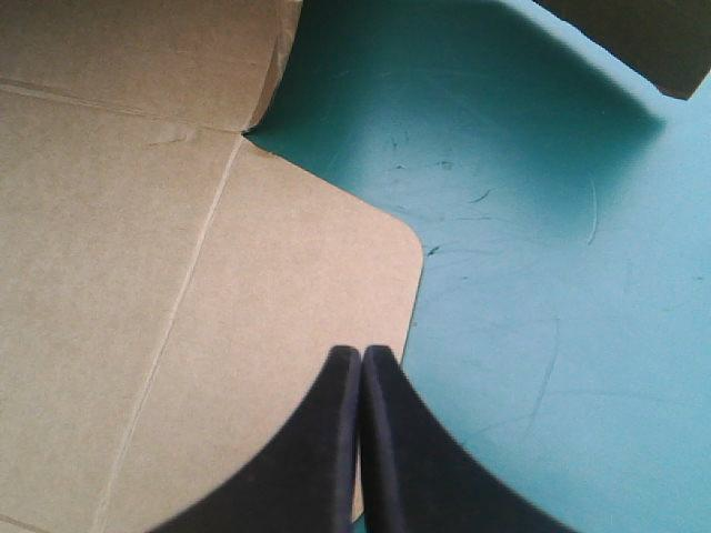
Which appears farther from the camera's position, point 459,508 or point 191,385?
point 191,385

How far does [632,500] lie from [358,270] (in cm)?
12.7

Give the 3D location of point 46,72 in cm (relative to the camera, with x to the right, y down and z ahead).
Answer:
(-15.9, -8.7, 28.6)

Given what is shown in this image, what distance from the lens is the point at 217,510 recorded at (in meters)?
0.062

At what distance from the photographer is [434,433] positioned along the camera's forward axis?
0.275 ft

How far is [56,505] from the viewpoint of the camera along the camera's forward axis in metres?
0.213

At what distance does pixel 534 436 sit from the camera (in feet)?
0.655

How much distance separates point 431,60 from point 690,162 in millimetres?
120

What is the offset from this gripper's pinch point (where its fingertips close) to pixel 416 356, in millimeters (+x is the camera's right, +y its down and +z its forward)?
(23, 13, 91)

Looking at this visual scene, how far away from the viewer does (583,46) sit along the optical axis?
25.4 centimetres

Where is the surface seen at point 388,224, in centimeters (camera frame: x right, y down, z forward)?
(1.4, -0.7, 23.3)

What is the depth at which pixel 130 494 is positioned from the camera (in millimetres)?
211

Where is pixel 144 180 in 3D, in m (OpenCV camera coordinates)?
(-0.097, -0.028, 0.256)

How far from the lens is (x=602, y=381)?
0.204 meters

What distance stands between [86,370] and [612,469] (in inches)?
8.12

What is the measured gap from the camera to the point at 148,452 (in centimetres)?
21.6

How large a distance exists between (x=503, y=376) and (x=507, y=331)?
0.017 meters

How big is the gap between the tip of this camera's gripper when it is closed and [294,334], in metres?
0.103

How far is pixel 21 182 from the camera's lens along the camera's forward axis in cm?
26.4

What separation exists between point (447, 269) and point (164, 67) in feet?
0.574

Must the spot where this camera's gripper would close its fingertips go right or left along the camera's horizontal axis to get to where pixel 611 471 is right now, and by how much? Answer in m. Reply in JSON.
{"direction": "right", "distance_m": 0.088}

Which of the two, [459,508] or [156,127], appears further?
[156,127]

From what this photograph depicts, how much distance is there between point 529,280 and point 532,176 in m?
0.047

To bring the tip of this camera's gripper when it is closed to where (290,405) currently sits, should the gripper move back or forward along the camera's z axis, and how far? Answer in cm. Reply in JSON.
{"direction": "forward", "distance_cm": 9.3}

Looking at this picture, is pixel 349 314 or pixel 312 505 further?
pixel 349 314
